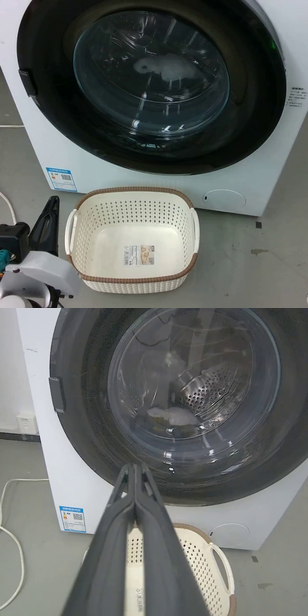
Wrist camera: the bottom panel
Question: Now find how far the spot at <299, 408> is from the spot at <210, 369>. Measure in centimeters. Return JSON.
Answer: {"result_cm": 16.6}

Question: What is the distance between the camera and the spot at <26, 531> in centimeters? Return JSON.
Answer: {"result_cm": 65.3}

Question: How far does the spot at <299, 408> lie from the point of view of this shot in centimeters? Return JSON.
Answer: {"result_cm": 36.2}

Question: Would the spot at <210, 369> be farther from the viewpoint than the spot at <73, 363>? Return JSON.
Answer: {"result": true}

